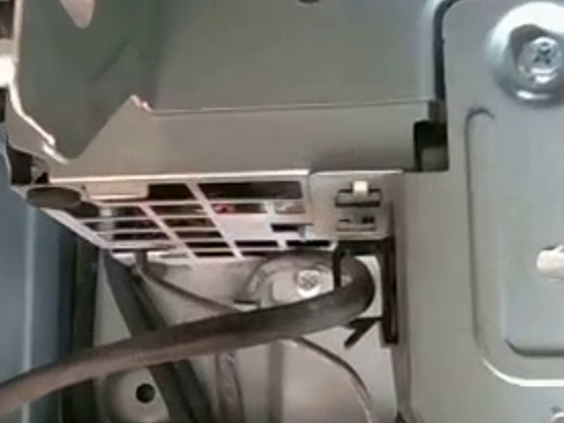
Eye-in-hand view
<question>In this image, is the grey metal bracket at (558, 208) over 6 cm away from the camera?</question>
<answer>yes</answer>
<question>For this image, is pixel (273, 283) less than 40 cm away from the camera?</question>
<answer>yes</answer>
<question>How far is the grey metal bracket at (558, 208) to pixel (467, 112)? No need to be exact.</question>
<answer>2 cm</answer>
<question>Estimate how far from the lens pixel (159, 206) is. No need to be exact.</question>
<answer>16 cm</answer>
